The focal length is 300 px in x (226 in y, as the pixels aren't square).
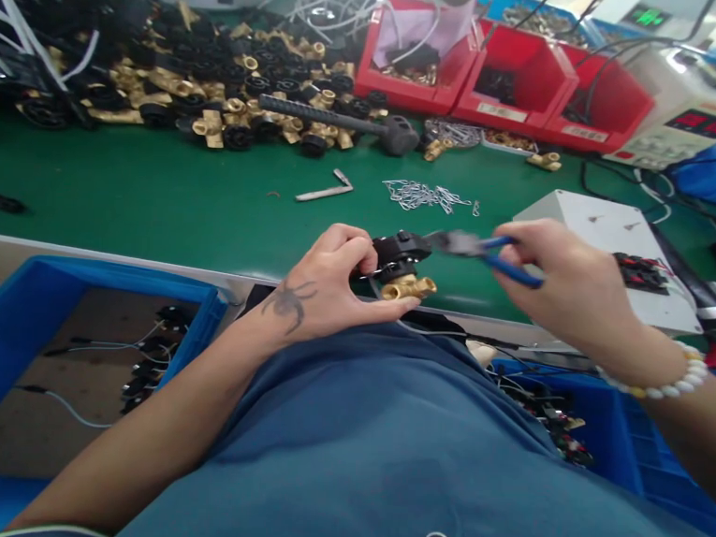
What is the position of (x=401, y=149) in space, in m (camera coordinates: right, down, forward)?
(0.059, -0.218, 0.394)

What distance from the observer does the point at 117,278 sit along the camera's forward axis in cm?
68.7

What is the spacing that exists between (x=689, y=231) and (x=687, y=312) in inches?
12.86

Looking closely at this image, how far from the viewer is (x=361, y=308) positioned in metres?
0.216

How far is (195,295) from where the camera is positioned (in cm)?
75.5

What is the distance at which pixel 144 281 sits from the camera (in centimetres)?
69.9

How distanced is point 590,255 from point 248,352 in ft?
0.774

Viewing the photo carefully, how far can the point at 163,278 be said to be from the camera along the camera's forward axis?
0.700 m

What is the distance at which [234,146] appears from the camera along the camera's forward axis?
34.3cm

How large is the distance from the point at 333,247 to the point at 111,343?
92.6cm

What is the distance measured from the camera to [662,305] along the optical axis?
292 mm

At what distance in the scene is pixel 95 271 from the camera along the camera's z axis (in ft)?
2.256

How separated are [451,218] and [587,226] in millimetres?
142

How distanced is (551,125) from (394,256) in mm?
467

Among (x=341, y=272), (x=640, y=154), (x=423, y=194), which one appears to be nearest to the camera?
(x=341, y=272)

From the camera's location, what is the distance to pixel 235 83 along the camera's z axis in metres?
0.371

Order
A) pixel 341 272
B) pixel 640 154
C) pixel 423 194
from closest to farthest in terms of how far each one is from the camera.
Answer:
pixel 341 272, pixel 423 194, pixel 640 154

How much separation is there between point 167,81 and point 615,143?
2.213 ft

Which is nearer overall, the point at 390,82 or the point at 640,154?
the point at 390,82

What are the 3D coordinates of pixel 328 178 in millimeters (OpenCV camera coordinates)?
(-38, -153, 366)

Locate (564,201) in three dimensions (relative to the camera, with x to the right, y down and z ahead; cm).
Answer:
(23.6, -10.2, 33.8)

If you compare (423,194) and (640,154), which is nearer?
(423,194)
